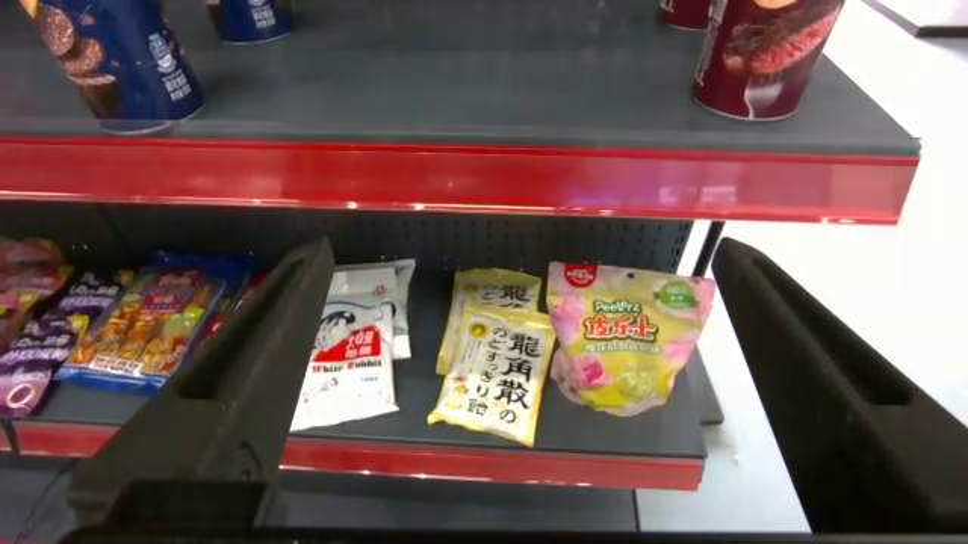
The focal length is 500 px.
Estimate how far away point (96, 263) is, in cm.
85.2
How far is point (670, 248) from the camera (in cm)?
74.5
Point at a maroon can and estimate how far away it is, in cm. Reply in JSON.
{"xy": [764, 53], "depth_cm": 28.3}
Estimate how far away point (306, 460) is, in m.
0.62
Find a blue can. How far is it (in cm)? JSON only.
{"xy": [121, 61], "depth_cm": 27.5}
